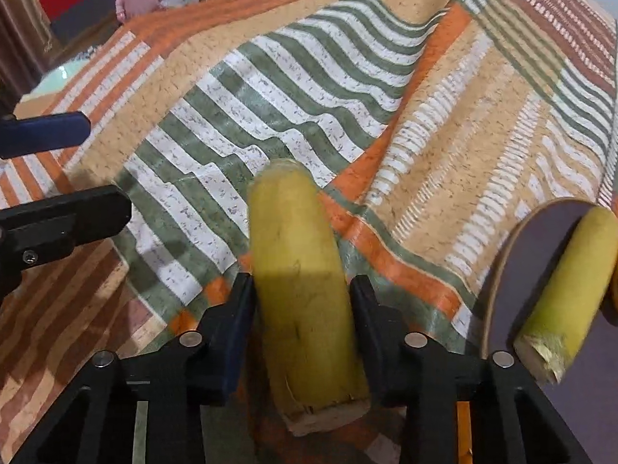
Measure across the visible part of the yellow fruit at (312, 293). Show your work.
Physical span ≈ 3.2 cm
Opposite edges: (259, 304), (347, 286)
Apparent span = √((347 − 259)² + (304 − 286)²) = 90 px
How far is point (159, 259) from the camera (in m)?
0.13
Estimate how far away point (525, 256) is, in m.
0.12
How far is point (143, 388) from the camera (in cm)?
6.1
